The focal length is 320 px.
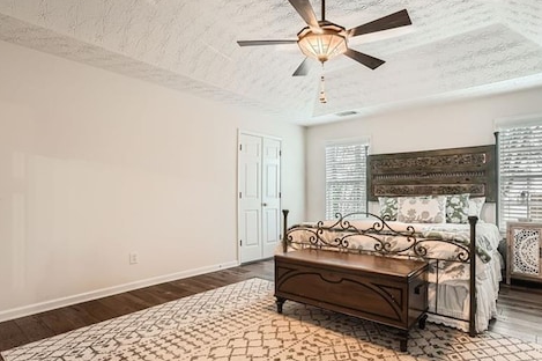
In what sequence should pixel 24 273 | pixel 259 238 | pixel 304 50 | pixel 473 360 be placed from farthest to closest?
pixel 259 238 → pixel 24 273 → pixel 304 50 → pixel 473 360

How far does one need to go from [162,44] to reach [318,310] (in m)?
3.31

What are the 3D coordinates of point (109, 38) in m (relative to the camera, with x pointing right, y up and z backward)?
(-1.58, 1.40, -3.45)

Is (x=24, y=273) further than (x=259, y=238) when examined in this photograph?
No

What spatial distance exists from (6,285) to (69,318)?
696 millimetres

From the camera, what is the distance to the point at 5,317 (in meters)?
3.33

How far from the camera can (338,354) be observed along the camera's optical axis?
2.25 metres

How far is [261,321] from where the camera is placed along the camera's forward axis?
9.71 ft

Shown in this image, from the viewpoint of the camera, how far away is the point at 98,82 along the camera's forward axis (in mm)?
4070

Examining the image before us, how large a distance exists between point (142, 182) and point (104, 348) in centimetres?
223

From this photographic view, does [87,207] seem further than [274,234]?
No

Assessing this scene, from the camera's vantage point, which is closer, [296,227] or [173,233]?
[296,227]

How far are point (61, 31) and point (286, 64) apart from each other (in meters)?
2.49

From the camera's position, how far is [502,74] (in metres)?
3.73

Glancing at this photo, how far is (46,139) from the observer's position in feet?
12.1

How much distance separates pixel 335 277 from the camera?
104 inches

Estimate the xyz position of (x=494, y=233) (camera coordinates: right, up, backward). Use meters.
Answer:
(2.76, -0.65, -3.59)

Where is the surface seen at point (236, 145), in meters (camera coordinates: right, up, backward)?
(-0.55, 0.58, -5.45)

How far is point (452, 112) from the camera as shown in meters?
4.76

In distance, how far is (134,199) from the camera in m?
4.30

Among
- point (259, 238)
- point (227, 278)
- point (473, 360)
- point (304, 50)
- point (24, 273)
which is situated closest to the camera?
point (473, 360)

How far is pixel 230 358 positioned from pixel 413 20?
360 cm

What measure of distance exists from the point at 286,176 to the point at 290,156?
1.40 ft
